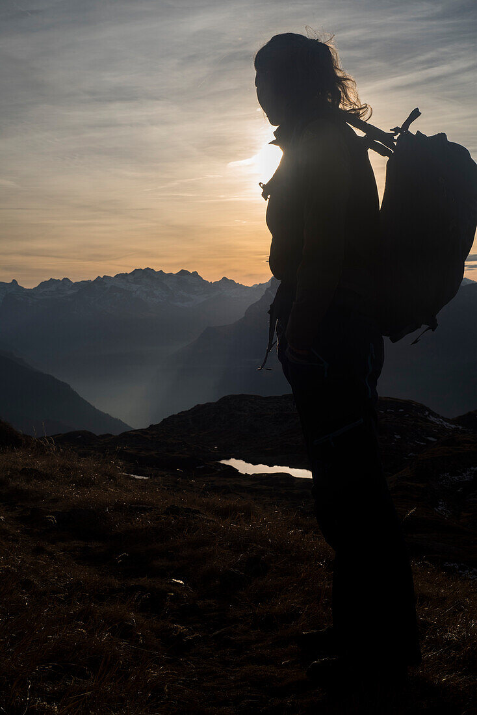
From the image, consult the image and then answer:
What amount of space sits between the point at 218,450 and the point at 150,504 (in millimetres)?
10783

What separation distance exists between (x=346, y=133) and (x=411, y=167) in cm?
45

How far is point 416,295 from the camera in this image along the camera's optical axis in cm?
245

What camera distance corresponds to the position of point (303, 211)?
103 inches

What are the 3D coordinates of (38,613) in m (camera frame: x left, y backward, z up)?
(1.15, -2.80, -1.47)

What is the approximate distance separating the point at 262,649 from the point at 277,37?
3547 mm

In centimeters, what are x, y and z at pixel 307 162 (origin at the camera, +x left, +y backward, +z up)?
(-35, -247, 98)

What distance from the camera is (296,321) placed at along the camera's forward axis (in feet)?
8.11

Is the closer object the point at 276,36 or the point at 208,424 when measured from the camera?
the point at 276,36

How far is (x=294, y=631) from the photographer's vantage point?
3055 millimetres

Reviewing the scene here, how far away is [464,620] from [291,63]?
3565 millimetres

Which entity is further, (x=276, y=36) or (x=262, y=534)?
(x=262, y=534)

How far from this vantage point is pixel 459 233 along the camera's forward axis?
2.39 m

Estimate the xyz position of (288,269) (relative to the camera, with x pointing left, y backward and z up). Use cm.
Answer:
(-29, -277, 50)

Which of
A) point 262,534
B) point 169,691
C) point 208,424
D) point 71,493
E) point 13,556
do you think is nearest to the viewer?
point 169,691

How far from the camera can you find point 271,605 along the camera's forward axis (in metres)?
3.48

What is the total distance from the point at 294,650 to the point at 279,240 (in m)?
2.38

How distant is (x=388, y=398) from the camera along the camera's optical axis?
65.7 feet

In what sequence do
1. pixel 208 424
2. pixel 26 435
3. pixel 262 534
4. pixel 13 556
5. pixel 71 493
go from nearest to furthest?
pixel 13 556, pixel 262 534, pixel 71 493, pixel 26 435, pixel 208 424

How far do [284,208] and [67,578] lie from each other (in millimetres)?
2972

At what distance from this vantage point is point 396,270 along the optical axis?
2477mm

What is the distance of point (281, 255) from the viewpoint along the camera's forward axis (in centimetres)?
277
